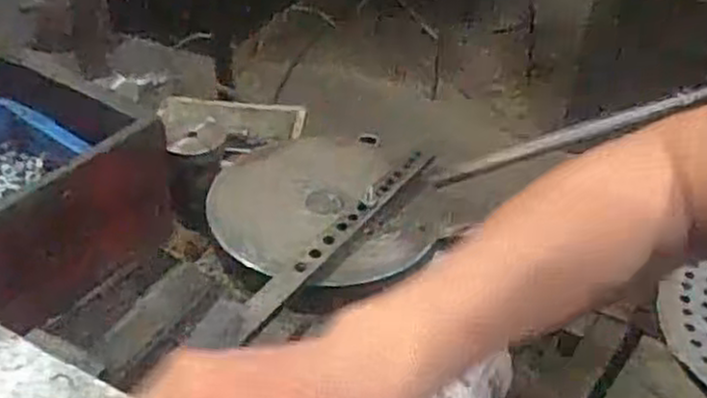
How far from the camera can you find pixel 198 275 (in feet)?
2.00

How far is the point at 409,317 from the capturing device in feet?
1.00

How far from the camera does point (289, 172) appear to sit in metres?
0.68

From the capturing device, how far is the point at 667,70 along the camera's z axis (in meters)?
2.30

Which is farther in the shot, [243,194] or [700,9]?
[700,9]

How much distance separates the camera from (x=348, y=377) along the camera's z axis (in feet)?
0.91

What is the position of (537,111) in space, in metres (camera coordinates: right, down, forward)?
(0.590, -0.280, 2.463)

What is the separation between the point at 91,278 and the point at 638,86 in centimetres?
202.2

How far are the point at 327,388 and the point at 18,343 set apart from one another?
0.26 meters

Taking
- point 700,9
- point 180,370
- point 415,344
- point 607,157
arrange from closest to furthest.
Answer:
point 180,370 < point 415,344 < point 607,157 < point 700,9

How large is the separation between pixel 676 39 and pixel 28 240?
1.99 metres

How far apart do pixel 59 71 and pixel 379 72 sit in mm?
1919

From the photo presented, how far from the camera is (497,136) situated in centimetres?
261.1

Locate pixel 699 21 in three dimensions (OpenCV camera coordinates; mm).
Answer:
(965, -493, 2149)

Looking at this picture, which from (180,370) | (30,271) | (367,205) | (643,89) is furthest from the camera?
(643,89)

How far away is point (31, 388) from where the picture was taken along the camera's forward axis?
1.385 ft

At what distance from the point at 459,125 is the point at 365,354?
7.948 ft

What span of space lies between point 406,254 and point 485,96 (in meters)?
2.02

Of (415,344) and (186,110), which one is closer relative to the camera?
(415,344)

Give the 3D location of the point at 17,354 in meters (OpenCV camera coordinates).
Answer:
(-0.193, 0.089, 0.440)

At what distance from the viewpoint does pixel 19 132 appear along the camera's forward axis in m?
0.80

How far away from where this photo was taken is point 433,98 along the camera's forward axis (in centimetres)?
262.3

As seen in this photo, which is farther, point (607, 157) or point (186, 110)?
point (186, 110)
